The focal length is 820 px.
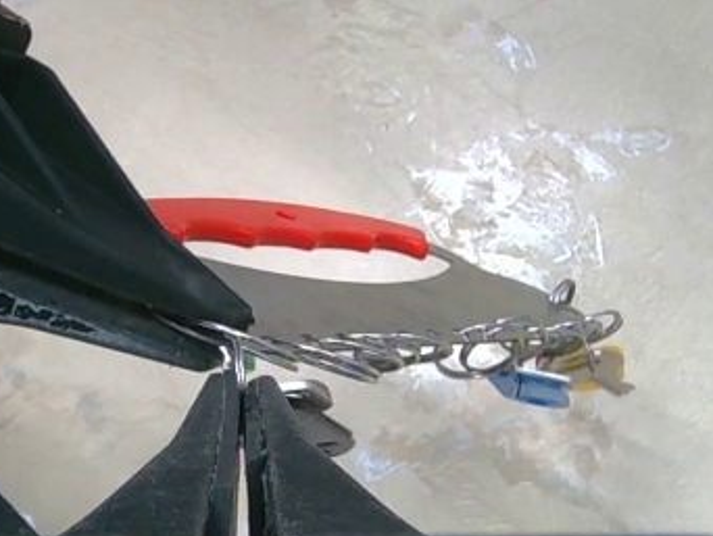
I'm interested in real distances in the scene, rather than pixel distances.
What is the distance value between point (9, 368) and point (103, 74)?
0.192 m

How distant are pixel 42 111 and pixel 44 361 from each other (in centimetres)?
30.9

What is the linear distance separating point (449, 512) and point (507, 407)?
52 mm

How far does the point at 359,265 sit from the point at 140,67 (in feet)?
0.663

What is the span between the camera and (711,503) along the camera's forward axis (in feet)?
1.089

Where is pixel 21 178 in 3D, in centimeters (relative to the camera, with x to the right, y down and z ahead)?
(-6.5, -1.7, 15.2)

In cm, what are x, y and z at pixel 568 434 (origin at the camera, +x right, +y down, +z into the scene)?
(8.8, 7.1, 35.6)

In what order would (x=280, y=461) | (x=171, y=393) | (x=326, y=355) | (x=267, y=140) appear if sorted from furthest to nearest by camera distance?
(x=267, y=140), (x=171, y=393), (x=326, y=355), (x=280, y=461)

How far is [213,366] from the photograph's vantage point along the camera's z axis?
0.533 feet

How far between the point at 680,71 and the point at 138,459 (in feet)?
1.046

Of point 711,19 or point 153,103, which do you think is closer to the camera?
point 711,19

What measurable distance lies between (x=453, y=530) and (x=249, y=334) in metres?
0.223

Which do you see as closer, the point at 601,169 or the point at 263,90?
the point at 601,169

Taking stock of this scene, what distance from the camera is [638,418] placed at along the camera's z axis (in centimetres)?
35.0

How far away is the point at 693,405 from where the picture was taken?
345 mm

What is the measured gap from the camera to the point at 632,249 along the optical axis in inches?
14.69

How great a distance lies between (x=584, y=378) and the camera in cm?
35.8

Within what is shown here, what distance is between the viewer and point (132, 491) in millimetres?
90

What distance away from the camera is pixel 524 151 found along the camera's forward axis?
40.3 centimetres

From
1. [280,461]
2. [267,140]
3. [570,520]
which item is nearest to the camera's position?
[280,461]

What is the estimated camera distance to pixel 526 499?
0.352m

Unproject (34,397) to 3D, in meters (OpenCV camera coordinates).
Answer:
(-0.183, 0.074, 0.445)

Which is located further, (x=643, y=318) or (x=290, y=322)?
(x=643, y=318)
